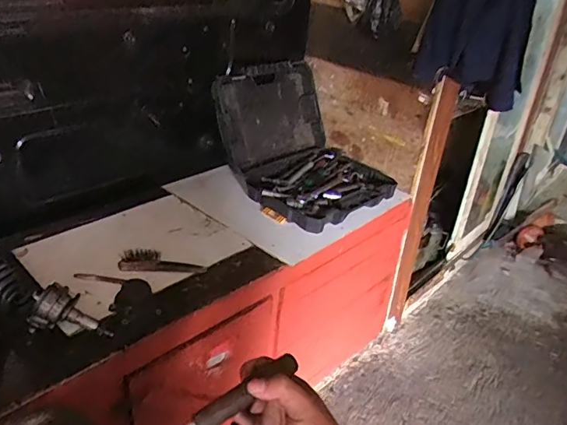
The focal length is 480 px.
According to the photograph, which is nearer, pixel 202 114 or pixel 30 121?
pixel 30 121

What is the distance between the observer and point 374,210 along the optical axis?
149.0cm

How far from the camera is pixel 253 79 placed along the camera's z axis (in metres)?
1.53

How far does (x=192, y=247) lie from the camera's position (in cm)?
128.3

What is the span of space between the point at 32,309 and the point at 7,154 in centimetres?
43.1

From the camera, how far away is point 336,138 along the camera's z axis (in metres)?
1.77

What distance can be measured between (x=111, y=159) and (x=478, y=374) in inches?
59.64

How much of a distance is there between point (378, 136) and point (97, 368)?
3.735 feet

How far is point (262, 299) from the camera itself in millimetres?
1210

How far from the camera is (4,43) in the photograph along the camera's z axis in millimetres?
1032

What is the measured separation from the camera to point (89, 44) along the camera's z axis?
48.91 inches

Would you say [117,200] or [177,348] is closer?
[177,348]

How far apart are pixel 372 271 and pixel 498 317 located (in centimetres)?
79.1

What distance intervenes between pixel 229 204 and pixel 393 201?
0.52 meters

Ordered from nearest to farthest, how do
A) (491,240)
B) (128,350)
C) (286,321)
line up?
1. (128,350)
2. (286,321)
3. (491,240)

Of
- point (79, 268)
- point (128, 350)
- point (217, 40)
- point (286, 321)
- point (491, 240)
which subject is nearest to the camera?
point (128, 350)

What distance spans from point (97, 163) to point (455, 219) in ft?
5.20

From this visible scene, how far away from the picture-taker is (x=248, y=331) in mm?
1224

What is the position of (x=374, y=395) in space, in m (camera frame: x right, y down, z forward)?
(0.317, 0.643, 1.701)

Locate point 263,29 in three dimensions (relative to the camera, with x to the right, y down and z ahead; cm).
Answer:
(-6.1, -55.4, 146.3)

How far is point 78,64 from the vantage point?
127.5 cm

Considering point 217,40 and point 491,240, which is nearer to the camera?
point 217,40

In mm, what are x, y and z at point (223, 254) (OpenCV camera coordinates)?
(-154, 109, 1241)
